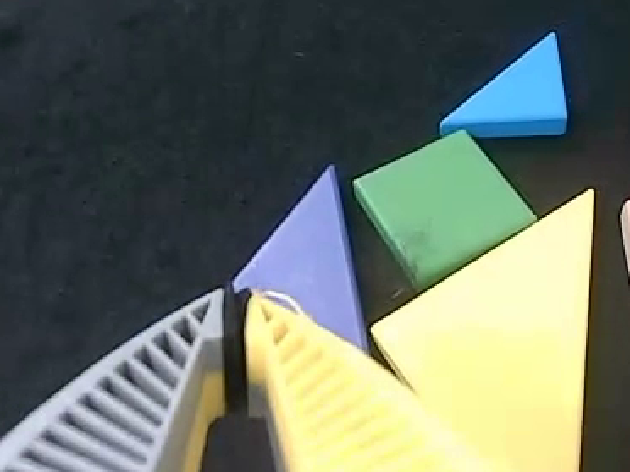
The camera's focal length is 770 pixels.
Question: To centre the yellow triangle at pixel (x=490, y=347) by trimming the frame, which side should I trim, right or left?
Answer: left

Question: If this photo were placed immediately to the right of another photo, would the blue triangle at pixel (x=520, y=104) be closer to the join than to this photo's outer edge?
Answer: no

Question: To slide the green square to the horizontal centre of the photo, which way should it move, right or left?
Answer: left

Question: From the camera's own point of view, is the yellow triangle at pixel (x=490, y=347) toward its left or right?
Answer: right

